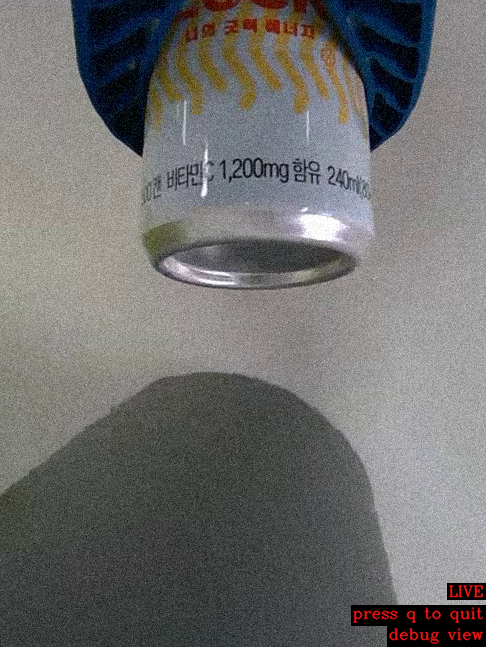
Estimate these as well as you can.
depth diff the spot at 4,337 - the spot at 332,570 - 125 mm.
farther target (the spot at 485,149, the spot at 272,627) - The spot at 485,149.
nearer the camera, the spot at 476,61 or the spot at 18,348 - The spot at 476,61.
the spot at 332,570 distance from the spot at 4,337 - 208 mm.
